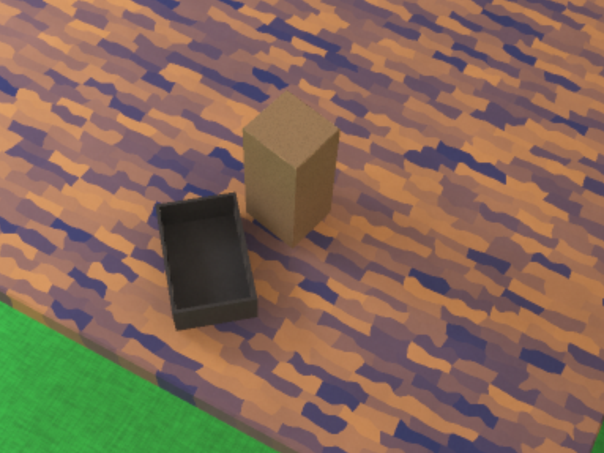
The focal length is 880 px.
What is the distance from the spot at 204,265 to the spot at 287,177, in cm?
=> 11.3 cm
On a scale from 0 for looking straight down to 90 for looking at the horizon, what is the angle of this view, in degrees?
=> 30 deg
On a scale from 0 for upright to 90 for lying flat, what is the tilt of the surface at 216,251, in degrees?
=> 90 deg
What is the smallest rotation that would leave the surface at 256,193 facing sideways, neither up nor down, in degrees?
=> 0 deg
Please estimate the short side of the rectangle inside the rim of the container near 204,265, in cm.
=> 5.7 cm
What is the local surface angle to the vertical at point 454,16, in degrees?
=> 90 deg
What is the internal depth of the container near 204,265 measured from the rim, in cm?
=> 2.9 cm
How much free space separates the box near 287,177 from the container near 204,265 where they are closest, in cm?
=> 0.7 cm
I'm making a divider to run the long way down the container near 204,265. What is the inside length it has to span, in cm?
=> 8.8 cm
